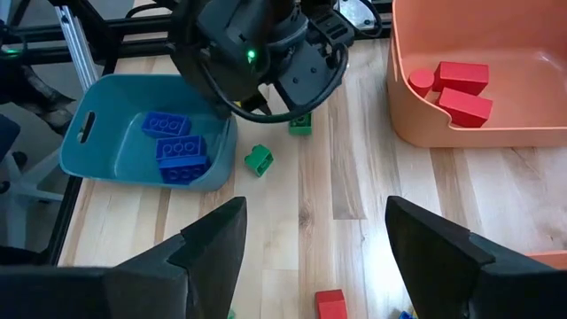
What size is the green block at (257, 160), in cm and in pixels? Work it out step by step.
Real span ~ 3.2 cm
Edge pixels: (251, 168), (267, 149)
Apparent span = sqrt((267 - 251)**2 + (168 - 149)**2) = 25 px
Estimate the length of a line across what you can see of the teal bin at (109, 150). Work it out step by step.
Real span ~ 15.3 cm
Edge pixels: (144, 185), (156, 75)
Apparent span = sqrt((156 - 144)**2 + (185 - 75)**2) = 111 px
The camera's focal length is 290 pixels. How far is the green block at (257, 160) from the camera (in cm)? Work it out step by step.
Distance = focal length * real span / apparent span = 290 * 3.2 / 25 = 37.1 cm
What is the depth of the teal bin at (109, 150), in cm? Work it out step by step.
Distance = focal length * real span / apparent span = 290 * 15.3 / 111 = 40.0 cm
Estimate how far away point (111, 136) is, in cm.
41.4
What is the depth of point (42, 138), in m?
1.428
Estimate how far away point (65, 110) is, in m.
1.260
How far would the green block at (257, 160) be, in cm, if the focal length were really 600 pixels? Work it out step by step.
Distance = focal length * real span / apparent span = 600 * 3.2 / 25 = 76.8 cm
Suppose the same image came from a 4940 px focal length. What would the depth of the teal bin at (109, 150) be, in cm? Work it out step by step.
Distance = focal length * real span / apparent span = 4940 * 15.3 / 111 = 680.9 cm
